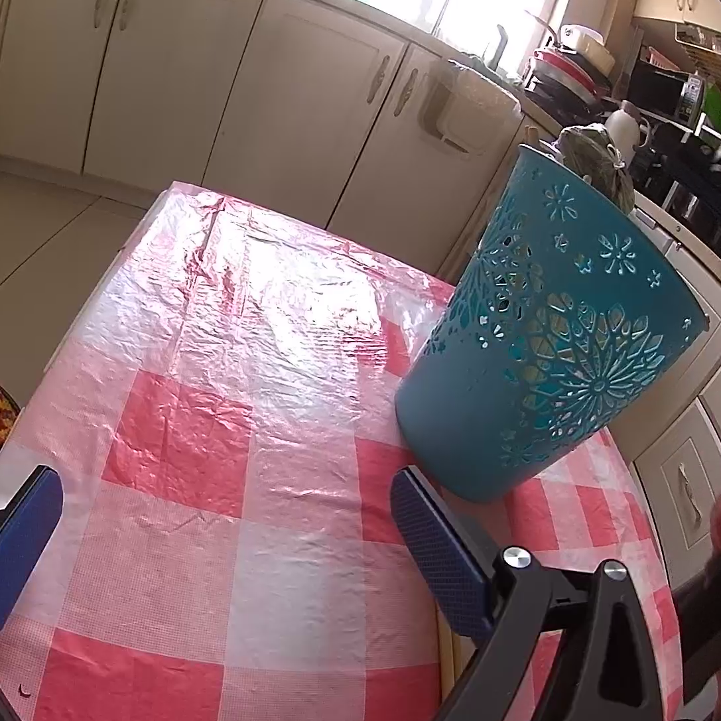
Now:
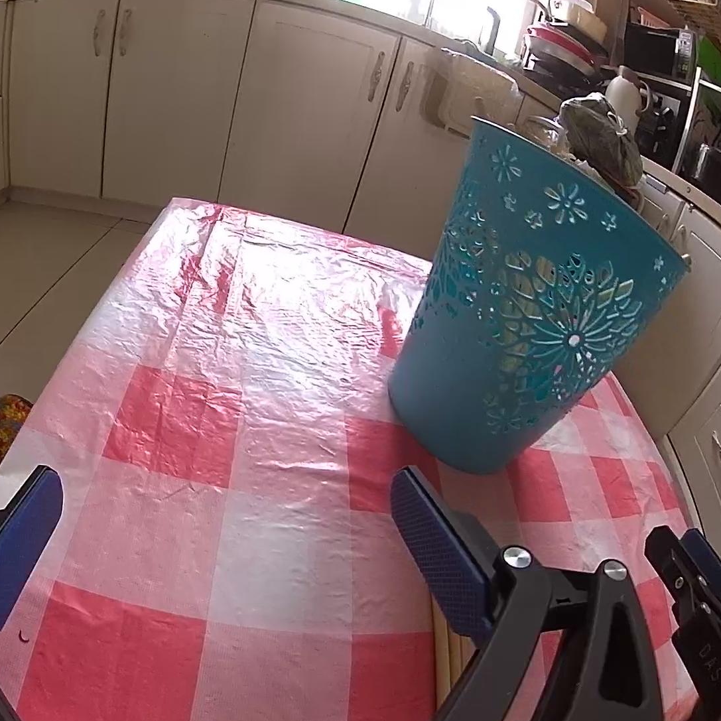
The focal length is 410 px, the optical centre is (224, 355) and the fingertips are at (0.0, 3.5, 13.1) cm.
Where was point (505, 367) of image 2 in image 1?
[528, 404]
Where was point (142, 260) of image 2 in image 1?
[143, 248]
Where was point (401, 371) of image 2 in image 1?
[412, 393]
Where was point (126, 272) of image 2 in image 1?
[125, 260]
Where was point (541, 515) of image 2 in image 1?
[533, 543]
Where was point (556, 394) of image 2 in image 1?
[572, 434]
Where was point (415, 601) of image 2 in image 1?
[423, 632]
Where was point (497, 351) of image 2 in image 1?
[522, 388]
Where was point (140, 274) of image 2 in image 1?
[140, 263]
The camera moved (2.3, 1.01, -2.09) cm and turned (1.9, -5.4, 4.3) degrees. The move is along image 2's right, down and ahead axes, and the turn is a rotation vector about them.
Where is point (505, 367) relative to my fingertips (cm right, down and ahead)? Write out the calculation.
Same point in image 1: (528, 404)
Lens distortion: too large to triangulate
Estimated depth ≈ 14.6 cm
Right of the camera ≈ 12.1 cm
Down from the camera ≈ 0.5 cm
Offset = (right, down, depth) − fingertips = (12.1, 0.5, 14.6) − (0.0, 3.5, 13.1) = (12.1, -3.0, 1.5) cm
Between the fingers? no
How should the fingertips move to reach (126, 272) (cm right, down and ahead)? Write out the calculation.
Same point in image 1: (125, 260)
Lens distortion: small
Corrected for the turn = (125, 260) rotated by (-1.9, 5.4, -4.3) degrees = (159, 282)
Parallax in x = 159 − 126 = 33 px
Pixels from centre = 159 − 224 = -65 px
Depth = (focal length × move right − pixels from centre × move ahead) / parallax = (410 × 2.3 − (-65) × (-2.09)) / 33 = (943 − 135.85) / 33 = 807.15 / 33 = 24.5 cm
Right of the camera ≈ -6.0 cm
Down from the camera ≈ -5.1 cm
Offset = (right, down, depth) − fingertips = (-6.0, -5.1, 24.5) − (0.0, 3.5, 13.1) = (-6.0, -8.6, 11.4) cm
Between the fingers? no
